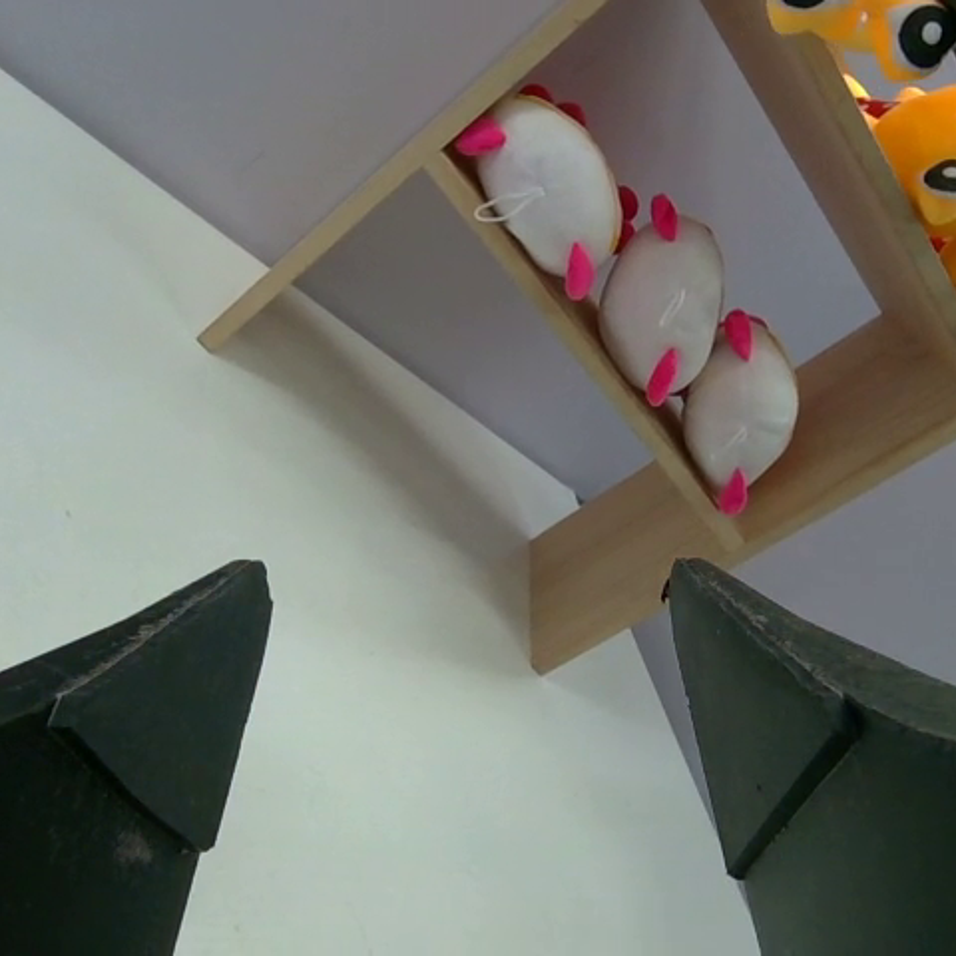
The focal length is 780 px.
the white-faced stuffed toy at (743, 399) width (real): 3.2 inches.
